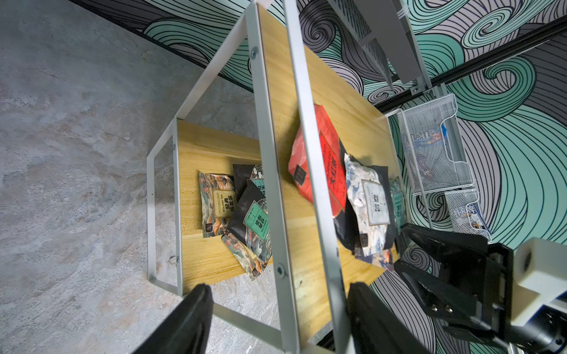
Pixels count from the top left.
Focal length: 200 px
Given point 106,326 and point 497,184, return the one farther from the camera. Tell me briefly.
That would be point 497,184.
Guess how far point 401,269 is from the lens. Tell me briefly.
Depth: 24.8 cm.
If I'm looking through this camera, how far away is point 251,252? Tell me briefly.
Point 251,252 sits about 28.6 cm away.
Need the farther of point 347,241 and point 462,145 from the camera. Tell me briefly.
Point 462,145 lies farther out.
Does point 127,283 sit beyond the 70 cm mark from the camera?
no
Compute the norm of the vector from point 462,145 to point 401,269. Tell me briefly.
Best guess: 56.4 cm.
